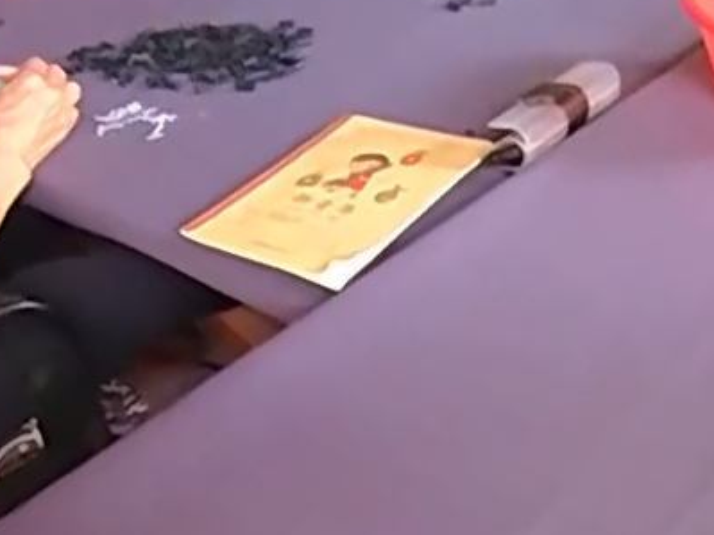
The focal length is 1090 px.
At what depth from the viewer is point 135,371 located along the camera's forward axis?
3.380 feet

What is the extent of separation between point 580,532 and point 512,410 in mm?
90

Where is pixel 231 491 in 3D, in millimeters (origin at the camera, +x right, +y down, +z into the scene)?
(-63, 113, 558)

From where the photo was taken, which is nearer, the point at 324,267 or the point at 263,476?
the point at 263,476

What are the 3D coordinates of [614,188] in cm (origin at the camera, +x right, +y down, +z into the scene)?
(18.6, -5.7, 78.6)

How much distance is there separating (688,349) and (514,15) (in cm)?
61.3

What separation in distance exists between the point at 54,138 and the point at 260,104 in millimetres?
196

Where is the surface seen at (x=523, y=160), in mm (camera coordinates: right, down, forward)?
(126, -82, 826)

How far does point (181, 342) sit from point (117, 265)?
0.099 m

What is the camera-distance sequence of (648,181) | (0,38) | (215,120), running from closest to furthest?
(648,181), (215,120), (0,38)

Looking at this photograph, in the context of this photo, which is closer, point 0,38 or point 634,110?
point 634,110

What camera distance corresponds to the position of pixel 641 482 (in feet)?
1.794

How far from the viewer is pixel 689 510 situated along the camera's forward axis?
1.730 ft

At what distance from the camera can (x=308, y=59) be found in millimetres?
1104

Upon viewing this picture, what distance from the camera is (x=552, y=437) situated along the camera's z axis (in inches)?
22.87

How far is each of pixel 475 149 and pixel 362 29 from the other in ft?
1.111

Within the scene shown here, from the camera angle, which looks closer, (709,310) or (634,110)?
(709,310)

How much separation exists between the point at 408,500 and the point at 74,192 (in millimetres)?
530

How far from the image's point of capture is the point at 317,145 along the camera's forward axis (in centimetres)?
90.9

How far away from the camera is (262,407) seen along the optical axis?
1.970 ft

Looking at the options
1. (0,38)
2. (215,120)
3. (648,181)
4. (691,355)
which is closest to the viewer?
(691,355)

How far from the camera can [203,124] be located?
101.6cm

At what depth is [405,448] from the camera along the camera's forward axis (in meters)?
0.576
